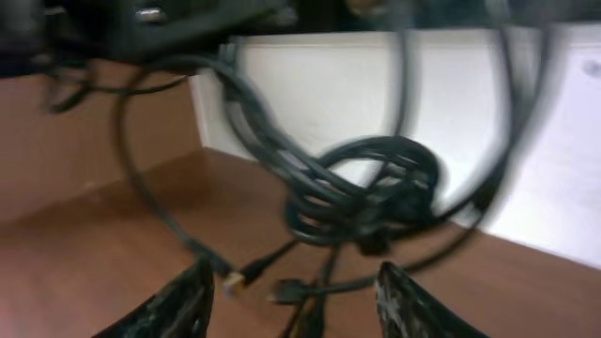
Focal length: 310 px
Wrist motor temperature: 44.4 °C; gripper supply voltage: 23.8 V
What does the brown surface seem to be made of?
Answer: It looks like it is made of wood.
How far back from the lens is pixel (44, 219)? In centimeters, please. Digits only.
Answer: 76.4
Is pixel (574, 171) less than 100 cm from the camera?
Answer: yes
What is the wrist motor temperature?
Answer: 44.4 °C
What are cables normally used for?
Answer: They are normally used to carry power or data between devices.
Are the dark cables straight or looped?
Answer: Looped and bundled together
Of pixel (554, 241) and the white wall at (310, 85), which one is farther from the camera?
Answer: white wall at (310, 85)
